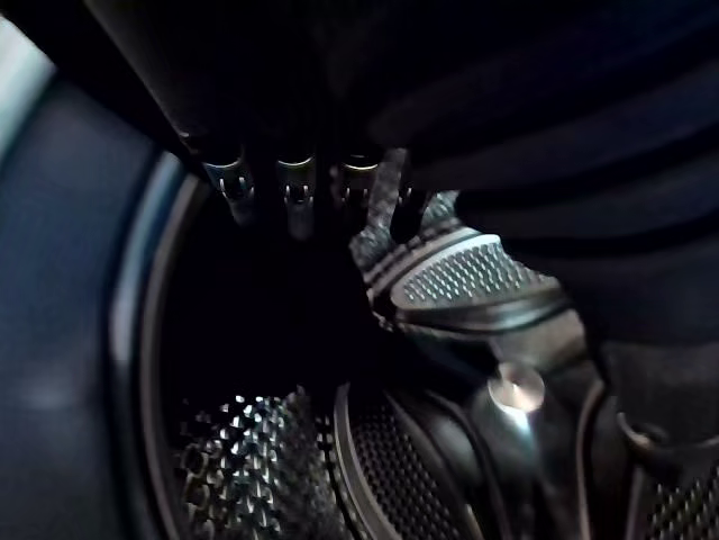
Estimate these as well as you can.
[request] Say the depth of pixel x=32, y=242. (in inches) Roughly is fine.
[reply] 4 in
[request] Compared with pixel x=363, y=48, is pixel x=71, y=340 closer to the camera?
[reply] no
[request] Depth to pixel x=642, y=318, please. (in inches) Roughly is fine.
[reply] 3 in
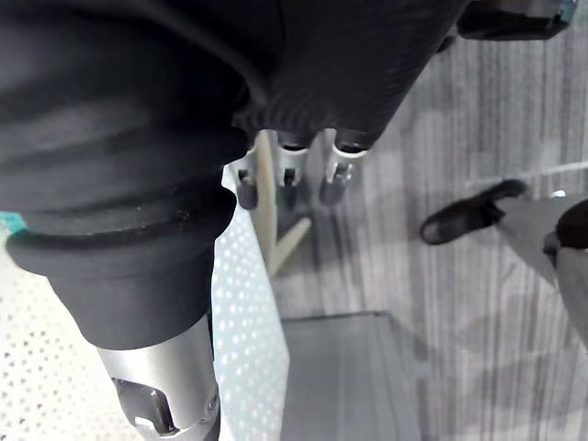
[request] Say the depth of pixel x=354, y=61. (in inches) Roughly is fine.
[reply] 3 in
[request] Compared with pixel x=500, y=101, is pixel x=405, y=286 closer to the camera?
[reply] no
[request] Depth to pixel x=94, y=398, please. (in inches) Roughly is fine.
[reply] 11 in
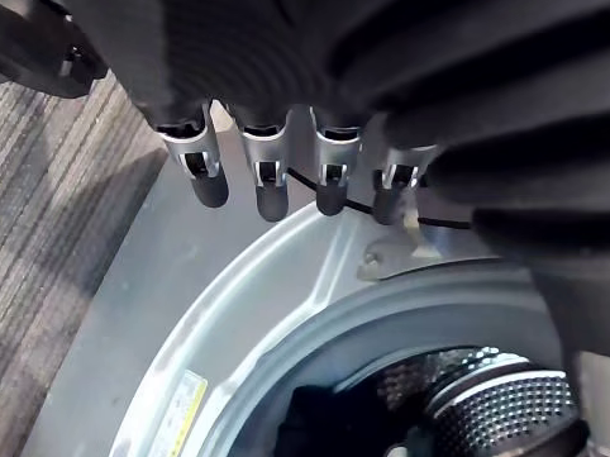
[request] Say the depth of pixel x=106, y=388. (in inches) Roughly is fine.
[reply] 14 in
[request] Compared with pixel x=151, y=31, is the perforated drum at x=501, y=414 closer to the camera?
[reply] no
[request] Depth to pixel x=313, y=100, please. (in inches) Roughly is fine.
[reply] 3 in
